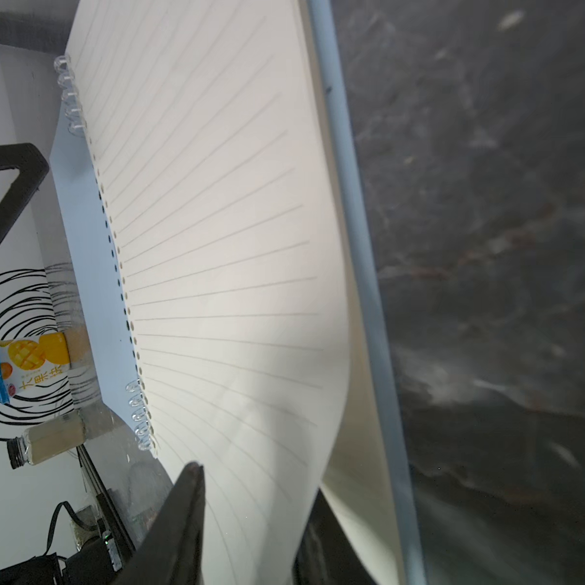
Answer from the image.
Are the gripper and the cream lined page aligned to within 2 in? Return a boolean. False
Tool tip moves 1.1 in along its heading. Still short of the cream lined page afterwards? Return a boolean. True
